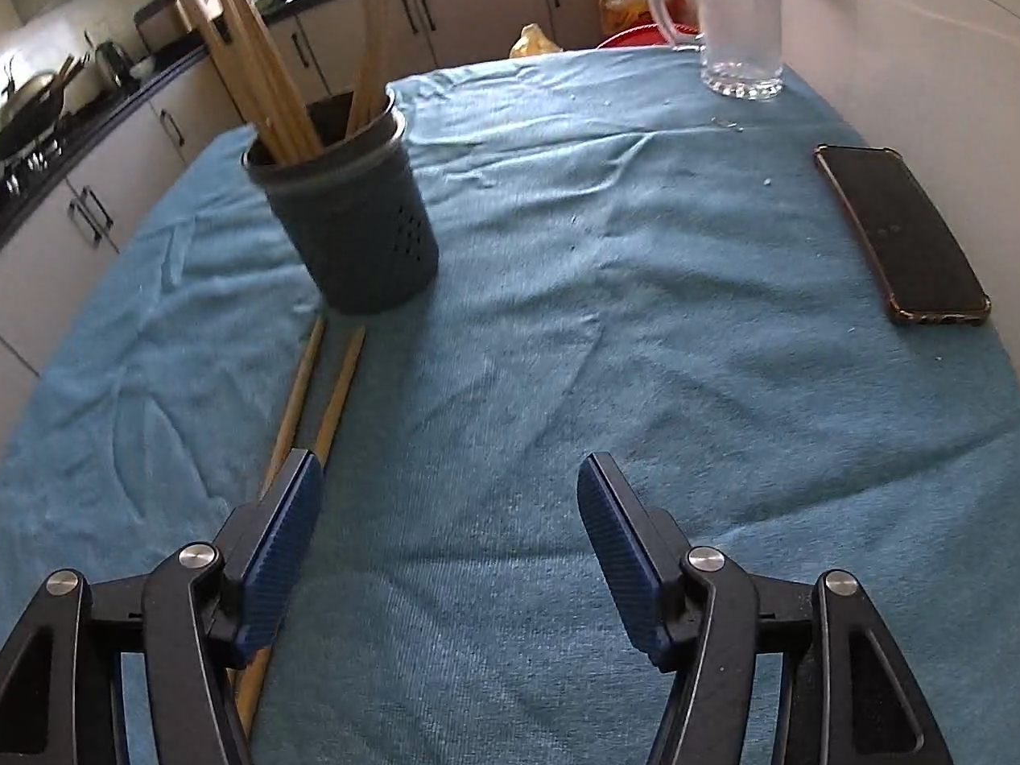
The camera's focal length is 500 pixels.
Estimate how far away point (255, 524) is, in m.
0.086
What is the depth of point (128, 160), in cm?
105.5
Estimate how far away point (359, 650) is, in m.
0.154
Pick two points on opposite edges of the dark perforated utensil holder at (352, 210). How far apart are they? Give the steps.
Physical size ≈ 6.9 cm
Edge pixels: (293, 244), (411, 171)
Apparent size = √((411 − 293)² + (244 − 171)²) = 139 px
